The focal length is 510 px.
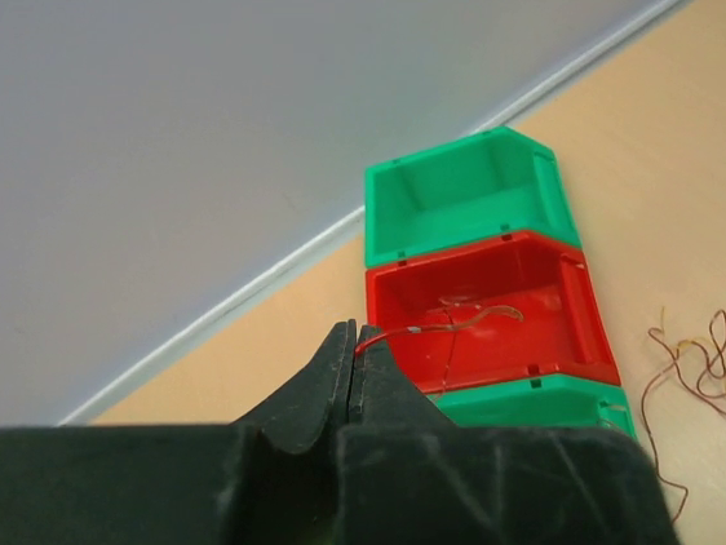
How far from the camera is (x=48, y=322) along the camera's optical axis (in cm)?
52.5

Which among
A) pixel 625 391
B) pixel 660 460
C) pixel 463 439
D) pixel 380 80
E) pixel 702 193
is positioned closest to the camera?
pixel 463 439

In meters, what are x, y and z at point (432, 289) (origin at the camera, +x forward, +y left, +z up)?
(0.447, -0.061, -0.015)

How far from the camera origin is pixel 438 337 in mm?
459

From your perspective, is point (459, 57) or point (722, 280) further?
point (459, 57)

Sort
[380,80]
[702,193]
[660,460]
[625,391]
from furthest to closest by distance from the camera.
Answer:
[380,80] → [702,193] → [625,391] → [660,460]

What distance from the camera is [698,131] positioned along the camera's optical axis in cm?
46.2

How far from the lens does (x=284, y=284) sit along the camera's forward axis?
58.6 centimetres

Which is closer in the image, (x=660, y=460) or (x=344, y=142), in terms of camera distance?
(x=660, y=460)

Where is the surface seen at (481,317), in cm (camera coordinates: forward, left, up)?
(45.3, -10.7, -4.0)

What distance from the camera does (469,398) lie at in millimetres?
344

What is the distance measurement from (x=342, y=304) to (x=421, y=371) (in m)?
0.124

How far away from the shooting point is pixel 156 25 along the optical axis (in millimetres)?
385

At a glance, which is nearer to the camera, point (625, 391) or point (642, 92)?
point (625, 391)

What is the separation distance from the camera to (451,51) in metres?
0.505

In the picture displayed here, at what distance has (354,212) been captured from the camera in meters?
0.593

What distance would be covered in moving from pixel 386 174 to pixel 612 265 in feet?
0.728

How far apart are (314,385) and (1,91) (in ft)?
1.326

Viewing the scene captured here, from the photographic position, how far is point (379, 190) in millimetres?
487

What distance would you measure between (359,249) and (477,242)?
18.3 centimetres

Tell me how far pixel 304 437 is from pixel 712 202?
47.6 centimetres

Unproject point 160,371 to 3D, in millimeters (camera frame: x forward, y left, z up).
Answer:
(596, 237, -116)

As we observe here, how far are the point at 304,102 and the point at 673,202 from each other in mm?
347
